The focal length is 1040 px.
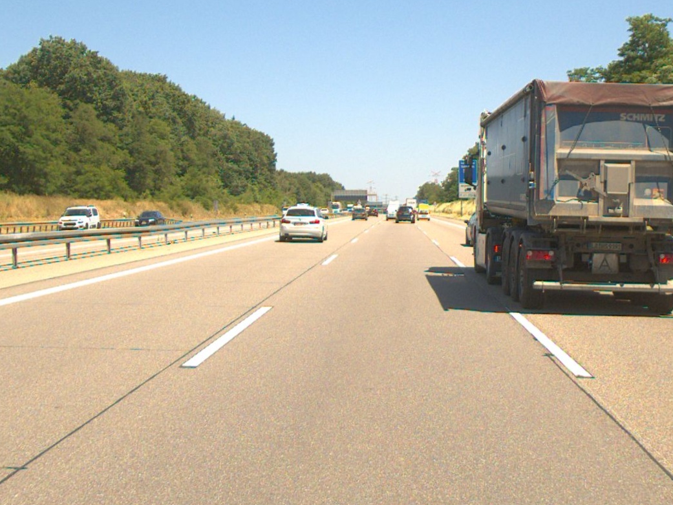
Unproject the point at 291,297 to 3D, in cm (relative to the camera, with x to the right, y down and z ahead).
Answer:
(-74, 72, 1752)

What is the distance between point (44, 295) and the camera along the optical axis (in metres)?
17.5

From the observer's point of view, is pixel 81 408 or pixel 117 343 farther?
pixel 117 343

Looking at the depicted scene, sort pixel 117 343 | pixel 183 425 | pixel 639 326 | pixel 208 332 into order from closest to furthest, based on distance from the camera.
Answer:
pixel 183 425
pixel 117 343
pixel 208 332
pixel 639 326

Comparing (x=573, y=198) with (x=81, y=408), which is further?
(x=573, y=198)

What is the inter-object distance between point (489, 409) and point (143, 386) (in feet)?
9.58

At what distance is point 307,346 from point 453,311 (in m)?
4.60

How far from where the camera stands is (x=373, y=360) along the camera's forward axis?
10.4 meters

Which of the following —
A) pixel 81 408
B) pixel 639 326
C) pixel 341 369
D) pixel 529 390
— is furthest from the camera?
pixel 639 326

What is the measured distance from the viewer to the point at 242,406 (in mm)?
8082

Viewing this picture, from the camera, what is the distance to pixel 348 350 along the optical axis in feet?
36.4

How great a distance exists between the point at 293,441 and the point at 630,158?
8631 mm

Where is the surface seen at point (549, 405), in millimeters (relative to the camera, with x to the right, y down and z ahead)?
(1667, 1137, 8165)

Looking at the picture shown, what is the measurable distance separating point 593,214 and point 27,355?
297 inches

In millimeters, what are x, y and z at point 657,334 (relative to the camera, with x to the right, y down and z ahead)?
(3995, 975, 12868)

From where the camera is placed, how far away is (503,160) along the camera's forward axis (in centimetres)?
1977

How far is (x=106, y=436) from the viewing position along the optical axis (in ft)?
23.1

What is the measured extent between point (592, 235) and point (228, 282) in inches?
322

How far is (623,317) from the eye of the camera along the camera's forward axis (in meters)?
14.8

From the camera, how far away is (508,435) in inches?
280

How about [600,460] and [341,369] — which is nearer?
[600,460]

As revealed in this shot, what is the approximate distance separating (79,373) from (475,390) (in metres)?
3.52

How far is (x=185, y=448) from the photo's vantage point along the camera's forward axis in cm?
668
